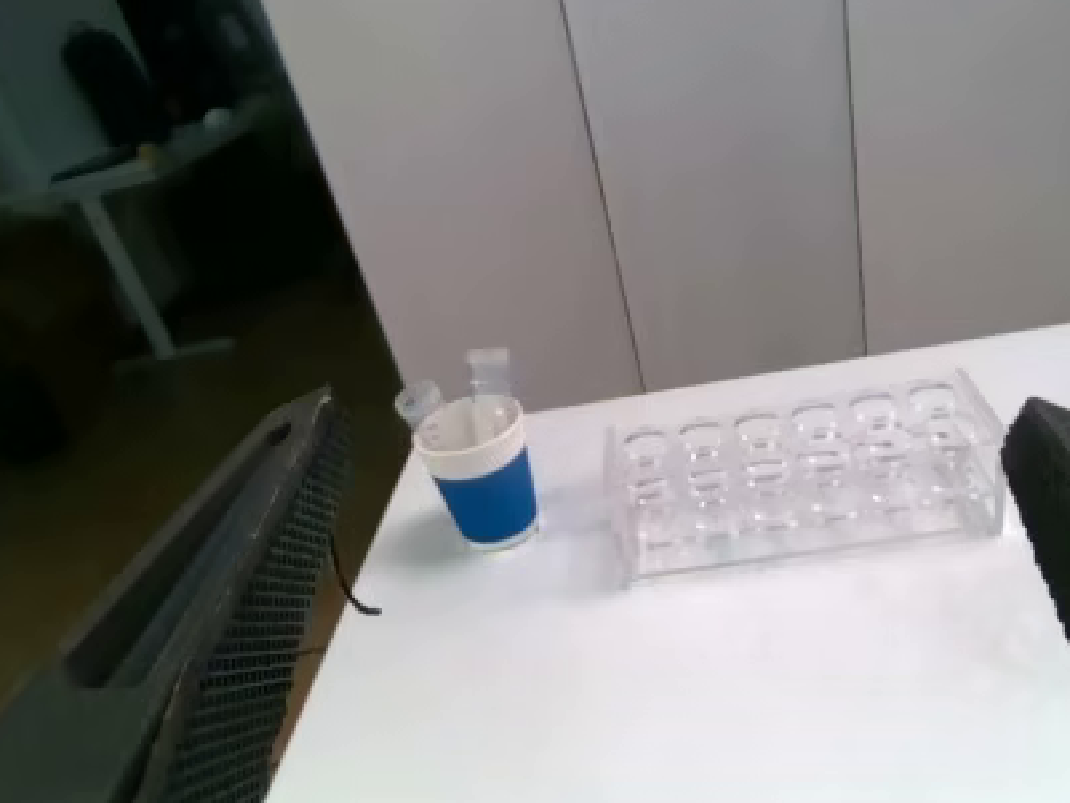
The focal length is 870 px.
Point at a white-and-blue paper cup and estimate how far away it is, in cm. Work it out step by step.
Location: (484, 473)
Edge pixels: (463, 398), (487, 548)
Size in pixels = sqrt((487 - 463)^2 + (548 - 398)^2) = 152 px
True size: about 10.7 cm
Depth = focal length * true size / size in pixels = 870 * 10.7 / 152 = 61.2 cm
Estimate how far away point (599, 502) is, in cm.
64.1
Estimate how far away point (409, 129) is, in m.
1.24
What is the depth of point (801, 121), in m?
1.31
